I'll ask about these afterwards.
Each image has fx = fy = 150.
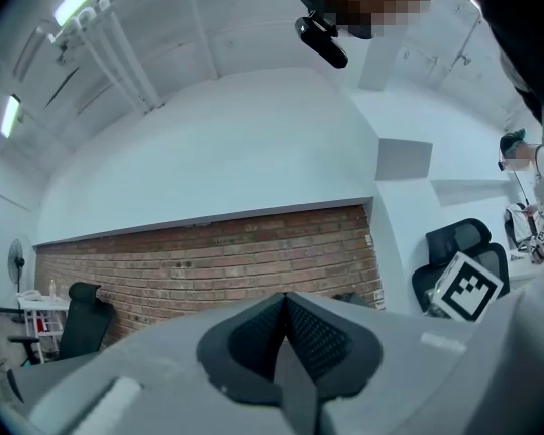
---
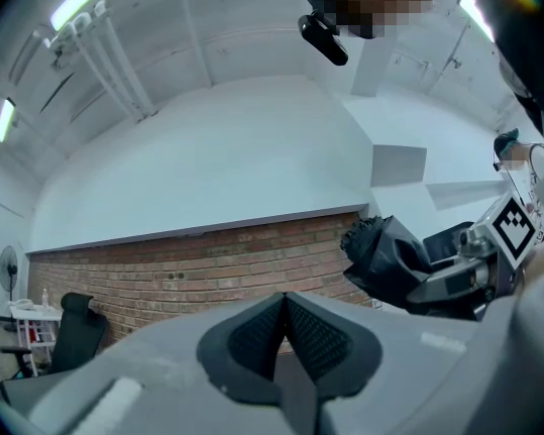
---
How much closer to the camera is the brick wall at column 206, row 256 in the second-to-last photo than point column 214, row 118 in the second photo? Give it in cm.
21.6 centimetres
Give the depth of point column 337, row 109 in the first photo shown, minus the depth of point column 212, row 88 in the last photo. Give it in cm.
-31.7 centimetres
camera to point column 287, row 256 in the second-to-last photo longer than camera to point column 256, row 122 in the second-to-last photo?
No
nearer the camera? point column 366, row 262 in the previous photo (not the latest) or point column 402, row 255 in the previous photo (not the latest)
Point column 402, row 255 in the previous photo (not the latest)
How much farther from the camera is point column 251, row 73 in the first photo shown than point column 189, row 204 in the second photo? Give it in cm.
48.1 centimetres
